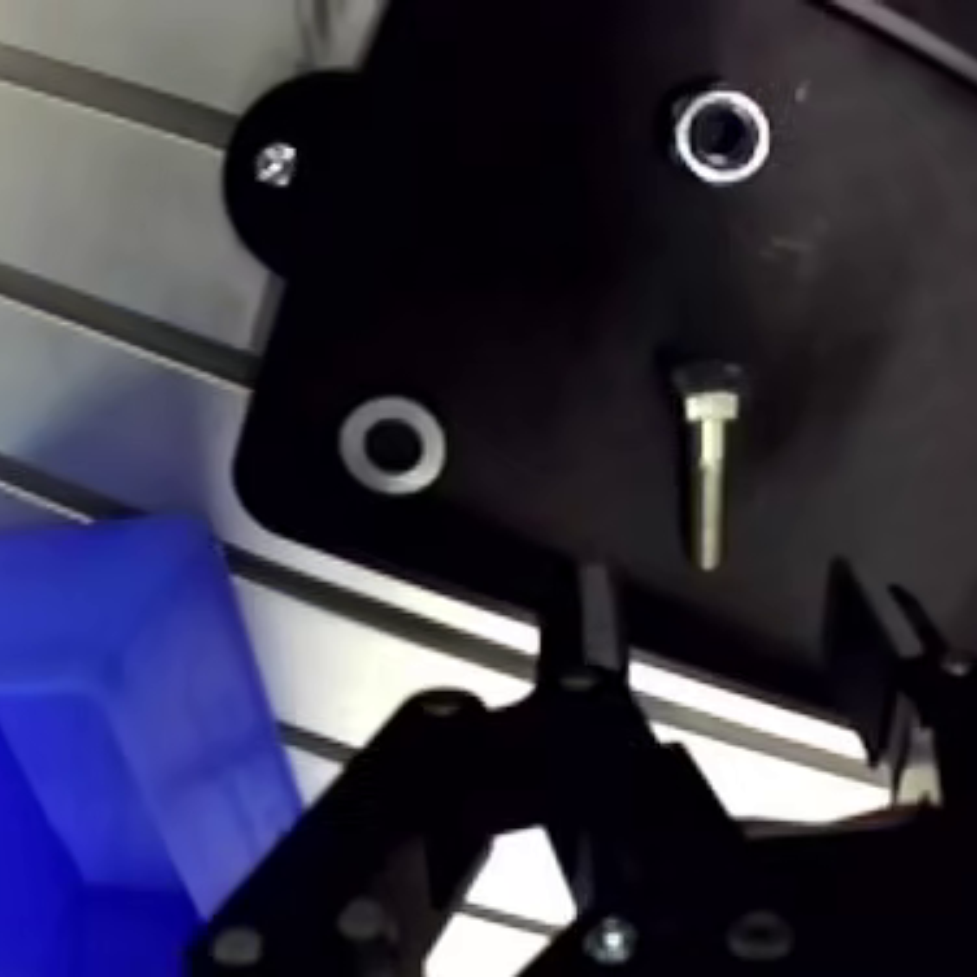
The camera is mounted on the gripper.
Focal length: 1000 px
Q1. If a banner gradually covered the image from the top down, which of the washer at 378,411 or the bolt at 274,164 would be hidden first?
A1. The bolt.

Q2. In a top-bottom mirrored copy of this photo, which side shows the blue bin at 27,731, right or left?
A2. Left.

